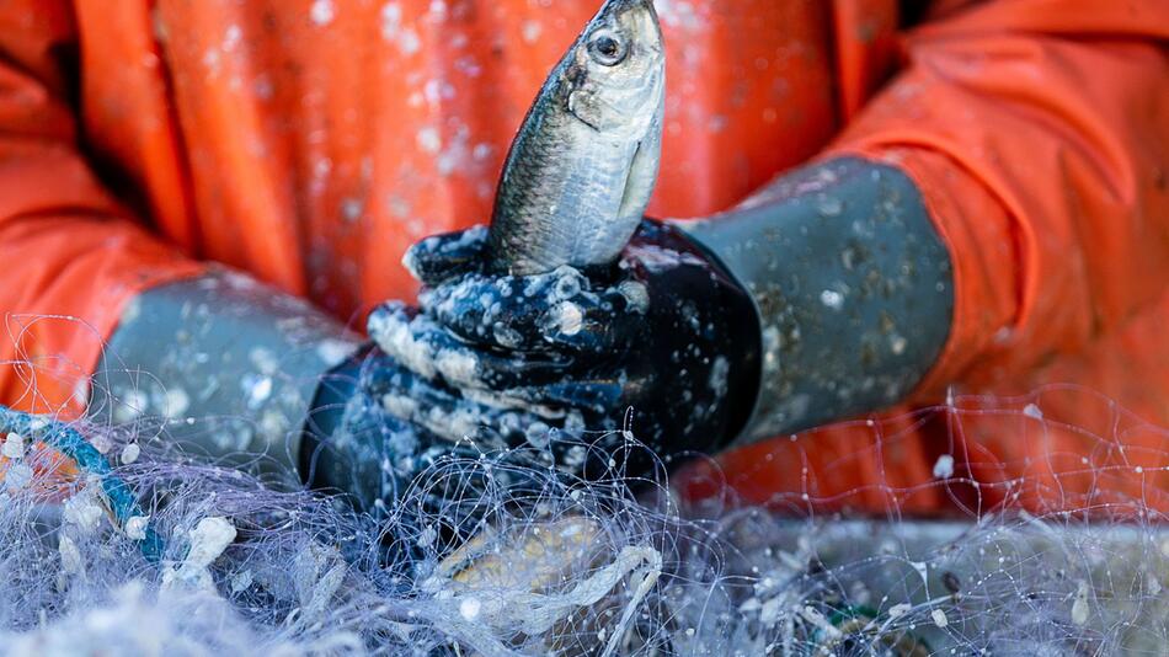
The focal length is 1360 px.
Grasp planning: width of the glove cuff at 836,290? Answer: Approximately 0.113 m
The fish fin — real length? Answer: Approximately 0.036 m
Planning a pinch grasp on the fish fin: how wide is it? Answer: Approximately 0.009 m
